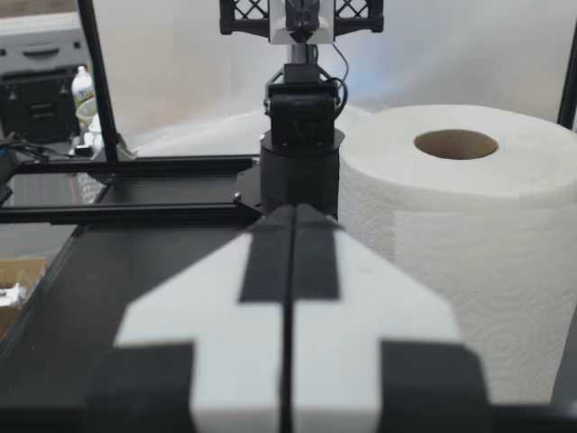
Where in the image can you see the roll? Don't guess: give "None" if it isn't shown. (460, 235)
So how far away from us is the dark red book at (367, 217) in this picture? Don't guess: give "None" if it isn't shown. None
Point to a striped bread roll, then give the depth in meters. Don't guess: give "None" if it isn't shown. None
